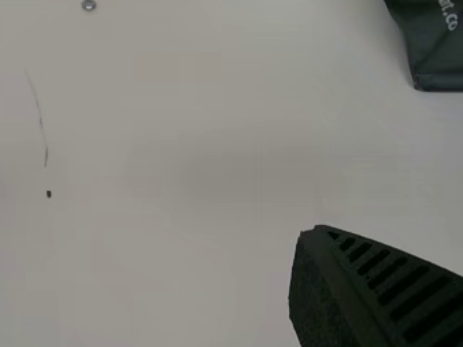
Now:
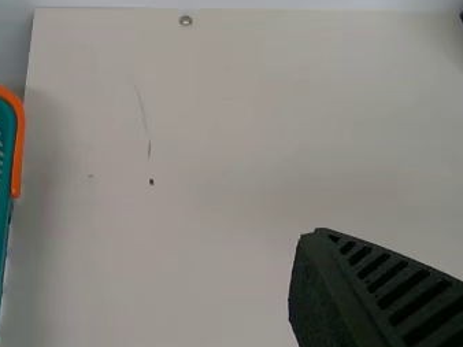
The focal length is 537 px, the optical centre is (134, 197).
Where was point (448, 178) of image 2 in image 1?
[373, 177]
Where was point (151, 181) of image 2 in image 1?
[48, 191]
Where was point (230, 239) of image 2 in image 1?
[138, 256]
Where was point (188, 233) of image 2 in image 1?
[90, 252]
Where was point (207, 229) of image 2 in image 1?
[112, 246]
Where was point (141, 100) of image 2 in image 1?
[38, 98]
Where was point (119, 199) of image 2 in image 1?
[11, 215]
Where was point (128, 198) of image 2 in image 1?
[21, 213]
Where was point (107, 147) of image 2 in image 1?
out of view
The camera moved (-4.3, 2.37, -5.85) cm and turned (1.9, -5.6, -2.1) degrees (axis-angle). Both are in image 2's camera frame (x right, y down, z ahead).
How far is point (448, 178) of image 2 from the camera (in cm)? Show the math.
Match in image 1: (373, 177)
Lens distortion: small
With the camera's turn undone = (373, 177) rotated by (-1.9, 5.6, 2.1) degrees = (439, 204)
Shift in y = 204 − 178 = 26 px
Pixels from centre = 204 − 197 = 7 px
Depth = (focal length × move down − pixels from centre × move ahead) / shift = (537 × 2.37 − 7 × (-5.85)) / 26 = (1272.69 − (-40.95)) / 26 = 1313.64 / 26 = 50.5 cm
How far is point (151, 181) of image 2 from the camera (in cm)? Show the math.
Match in image 1: (48, 191)
Lens distortion: small
With the camera's turn undone = (48, 191) rotated by (-1.9, 5.6, 2.1) degrees = (101, 207)
Shift in x = 101 − 151 = -50 px
Pixels from centre = 101 − 134 = -33 px
Depth = (focal length × move right − pixels from centre × move ahead) / shift = (537 × (-4.3) − (-33) × (-5.85)) / (-50) = (-2309.1 − 193.05) / (-50) = -2502.15 / (-50) = 50.0 cm
